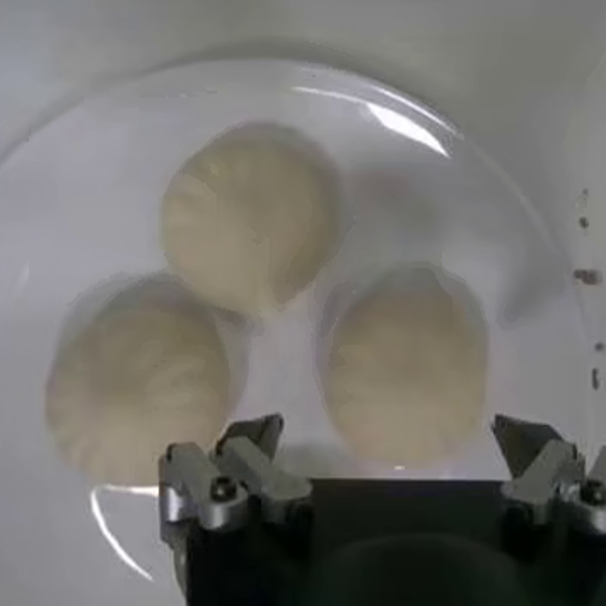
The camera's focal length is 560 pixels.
6 centimetres of clearance, enough for the baozi?
(A) No
(B) Yes
A
In this picture, how far from the camera is the baozi?
(A) 53 centimetres
(B) 26 centimetres
(C) 13 centimetres
B
